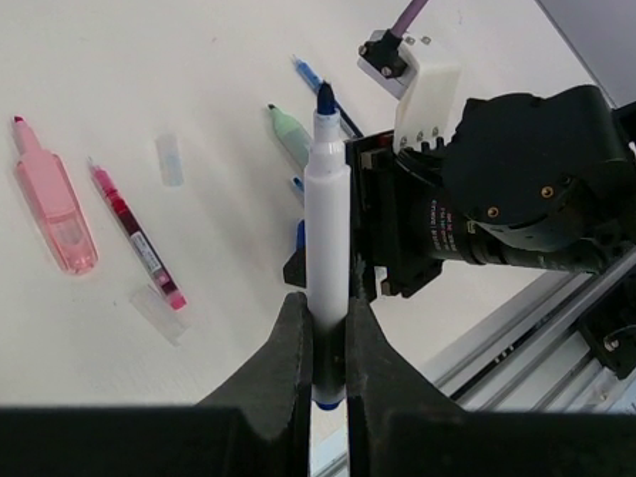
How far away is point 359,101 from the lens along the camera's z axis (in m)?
0.526

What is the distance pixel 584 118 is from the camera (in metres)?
0.202

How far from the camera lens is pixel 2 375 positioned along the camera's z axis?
32.0 cm

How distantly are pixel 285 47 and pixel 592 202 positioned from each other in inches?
14.14

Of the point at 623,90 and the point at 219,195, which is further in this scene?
the point at 623,90

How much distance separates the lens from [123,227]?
0.382 metres

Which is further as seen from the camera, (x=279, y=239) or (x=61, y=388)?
(x=279, y=239)

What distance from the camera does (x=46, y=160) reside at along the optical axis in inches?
14.60

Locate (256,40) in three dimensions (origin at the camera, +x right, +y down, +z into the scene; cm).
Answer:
(-5.5, -17.9, 50.4)

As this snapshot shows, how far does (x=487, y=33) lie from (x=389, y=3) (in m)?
0.142

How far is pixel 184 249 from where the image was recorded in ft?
1.295

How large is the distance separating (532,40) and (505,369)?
45.4cm

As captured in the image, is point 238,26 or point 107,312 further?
point 238,26

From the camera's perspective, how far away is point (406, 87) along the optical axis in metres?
0.311

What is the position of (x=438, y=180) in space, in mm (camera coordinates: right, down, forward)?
(68, -33, 308)

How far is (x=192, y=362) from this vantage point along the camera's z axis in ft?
1.199

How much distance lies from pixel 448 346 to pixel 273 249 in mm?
167

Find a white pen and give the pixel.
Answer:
(329,219)
